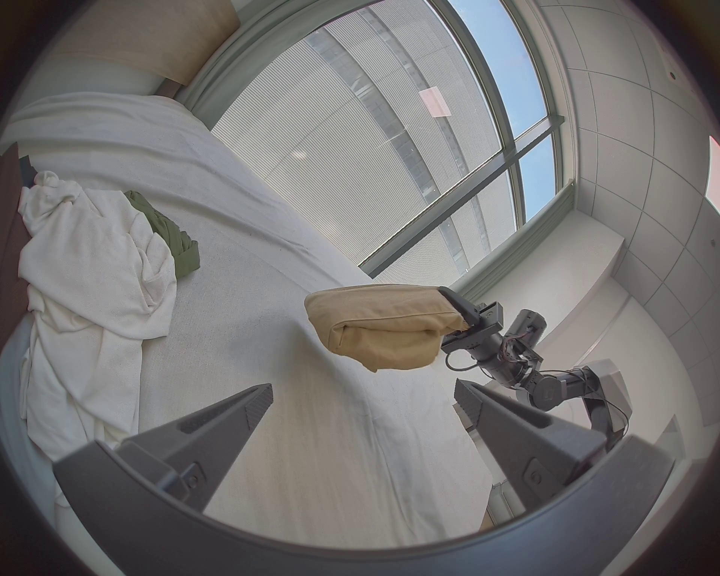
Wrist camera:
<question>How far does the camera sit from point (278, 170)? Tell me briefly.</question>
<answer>About 94.7cm.</answer>
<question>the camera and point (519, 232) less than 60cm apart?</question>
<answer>no</answer>
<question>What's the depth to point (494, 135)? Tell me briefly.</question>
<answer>It's about 111.1cm away.</answer>
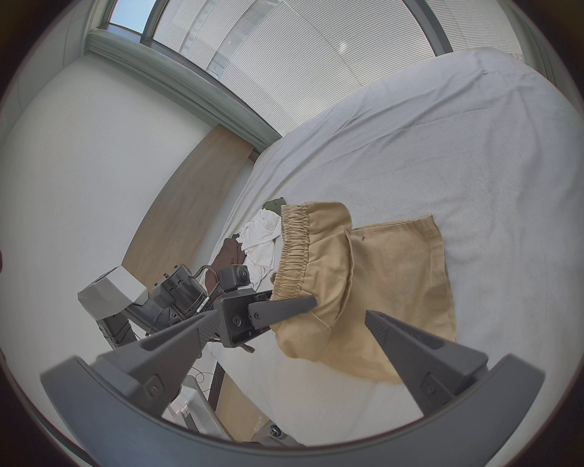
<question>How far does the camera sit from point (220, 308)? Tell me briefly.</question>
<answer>About 14.0cm.</answer>
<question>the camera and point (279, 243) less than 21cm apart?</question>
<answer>no</answer>
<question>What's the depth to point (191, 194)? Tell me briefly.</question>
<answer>It's about 93.0cm away.</answer>
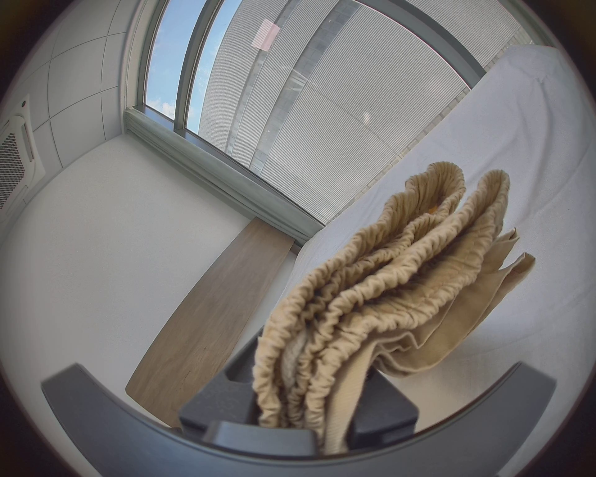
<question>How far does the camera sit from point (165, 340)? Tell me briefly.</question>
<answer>About 61.0cm.</answer>
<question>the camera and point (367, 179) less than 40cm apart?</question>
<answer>no</answer>
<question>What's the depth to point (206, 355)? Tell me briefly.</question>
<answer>It's about 66.8cm away.</answer>
